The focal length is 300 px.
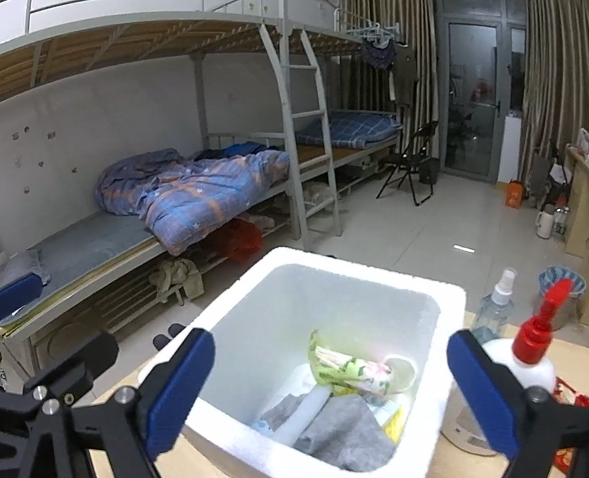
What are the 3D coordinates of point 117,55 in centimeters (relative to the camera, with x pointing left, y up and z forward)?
(116.3, 115.3, 140.4)

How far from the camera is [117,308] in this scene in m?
1.452

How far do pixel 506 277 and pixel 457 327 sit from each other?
15.6 centimetres

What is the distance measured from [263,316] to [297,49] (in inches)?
109.34

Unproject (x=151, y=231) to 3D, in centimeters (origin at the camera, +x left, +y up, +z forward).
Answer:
(65.5, 3.8, 127.2)

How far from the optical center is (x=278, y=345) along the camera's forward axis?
10.56 inches

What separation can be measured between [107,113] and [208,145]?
37.02 inches

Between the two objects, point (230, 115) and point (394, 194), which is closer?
point (230, 115)

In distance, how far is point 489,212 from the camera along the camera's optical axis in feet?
7.633

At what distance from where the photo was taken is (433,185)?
296.1 centimetres

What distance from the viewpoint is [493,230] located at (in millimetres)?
2034

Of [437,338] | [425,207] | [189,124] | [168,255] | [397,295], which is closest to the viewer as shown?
[437,338]

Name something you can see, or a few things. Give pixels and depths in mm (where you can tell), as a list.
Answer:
- green flowered soft pack (354,365): 240 mm
- clear spray bottle (494,306)
- red pump (534,355): 141 mm
- red snack pack (563,460)

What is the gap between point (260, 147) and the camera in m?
1.811

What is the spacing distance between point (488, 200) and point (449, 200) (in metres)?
0.461

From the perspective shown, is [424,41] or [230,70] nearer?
[230,70]

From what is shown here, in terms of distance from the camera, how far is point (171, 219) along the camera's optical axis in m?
1.200

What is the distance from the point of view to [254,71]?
2.559m
